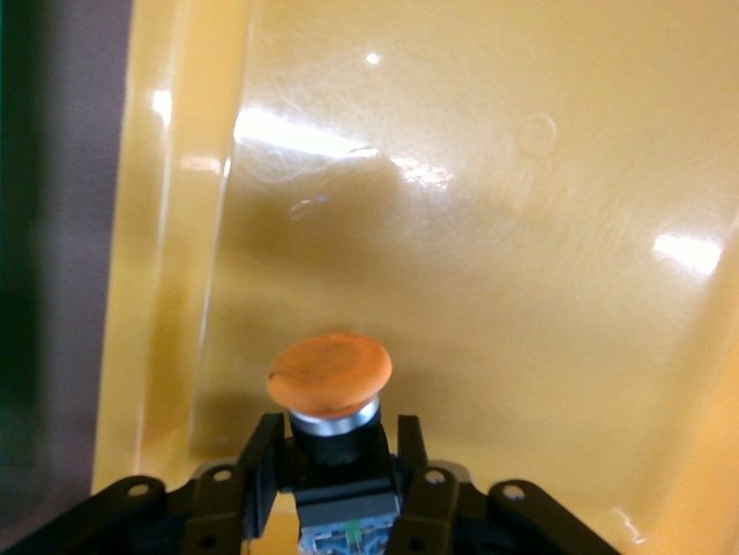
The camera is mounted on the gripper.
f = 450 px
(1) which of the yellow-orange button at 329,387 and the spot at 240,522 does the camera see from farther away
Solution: The yellow-orange button at 329,387.
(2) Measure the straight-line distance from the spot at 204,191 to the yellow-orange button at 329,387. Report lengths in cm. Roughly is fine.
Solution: 8 cm.
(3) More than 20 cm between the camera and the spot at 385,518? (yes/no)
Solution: No.
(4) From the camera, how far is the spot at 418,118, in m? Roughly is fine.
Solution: 0.16 m.
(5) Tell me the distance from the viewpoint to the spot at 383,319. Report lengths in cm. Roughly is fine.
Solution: 18 cm.
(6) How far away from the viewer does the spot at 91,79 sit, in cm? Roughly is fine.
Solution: 15 cm.
